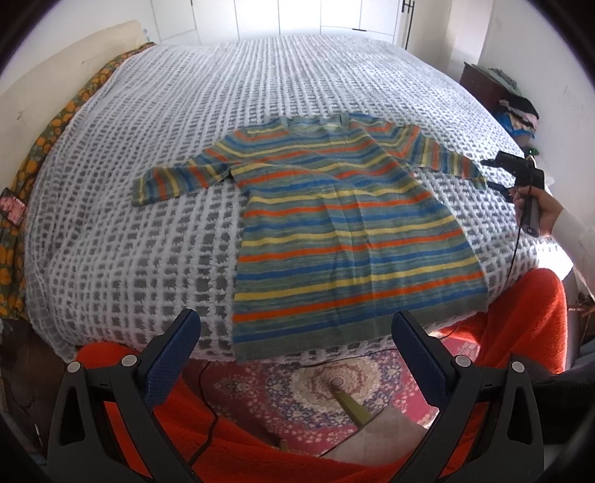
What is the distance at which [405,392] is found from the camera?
0.598 metres

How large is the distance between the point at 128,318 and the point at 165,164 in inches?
13.74

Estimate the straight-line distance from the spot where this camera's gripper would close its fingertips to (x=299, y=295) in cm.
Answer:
16.4

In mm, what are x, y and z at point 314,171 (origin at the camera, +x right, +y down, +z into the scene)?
(37, -137, 408)

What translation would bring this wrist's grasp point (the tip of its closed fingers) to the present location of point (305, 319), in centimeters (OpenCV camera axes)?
(1.4, 5.8, 14.9)

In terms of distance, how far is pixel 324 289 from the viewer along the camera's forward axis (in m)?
0.294

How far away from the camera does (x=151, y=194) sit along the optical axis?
15.71 inches

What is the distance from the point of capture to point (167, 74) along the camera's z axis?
69.8cm

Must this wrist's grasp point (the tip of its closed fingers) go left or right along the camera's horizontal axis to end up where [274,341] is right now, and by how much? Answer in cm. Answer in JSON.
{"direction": "left", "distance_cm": 2.5}

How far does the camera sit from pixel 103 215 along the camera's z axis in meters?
0.381

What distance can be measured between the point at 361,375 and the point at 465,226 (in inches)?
21.98

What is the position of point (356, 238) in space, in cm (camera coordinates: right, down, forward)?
(9.1, -1.1, 33.0)

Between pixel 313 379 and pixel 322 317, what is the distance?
0.495 m

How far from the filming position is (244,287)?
29.6 cm

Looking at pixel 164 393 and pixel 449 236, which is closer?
pixel 164 393

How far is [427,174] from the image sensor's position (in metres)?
0.407

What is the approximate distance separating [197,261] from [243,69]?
34.60 inches

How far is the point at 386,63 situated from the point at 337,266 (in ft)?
3.571

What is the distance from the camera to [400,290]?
0.285m

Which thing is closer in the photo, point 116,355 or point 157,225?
point 116,355

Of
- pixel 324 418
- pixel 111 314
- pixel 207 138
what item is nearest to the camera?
pixel 111 314

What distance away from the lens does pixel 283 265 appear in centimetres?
31.2

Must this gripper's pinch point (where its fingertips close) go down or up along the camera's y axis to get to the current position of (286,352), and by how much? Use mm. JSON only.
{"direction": "down", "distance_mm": 99}

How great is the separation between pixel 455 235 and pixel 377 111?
0.413m

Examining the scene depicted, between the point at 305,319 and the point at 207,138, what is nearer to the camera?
the point at 305,319

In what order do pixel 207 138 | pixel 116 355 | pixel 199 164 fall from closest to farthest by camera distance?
pixel 116 355, pixel 199 164, pixel 207 138

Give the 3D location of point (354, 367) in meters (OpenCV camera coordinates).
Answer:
(0.197, 0.397, 0.656)
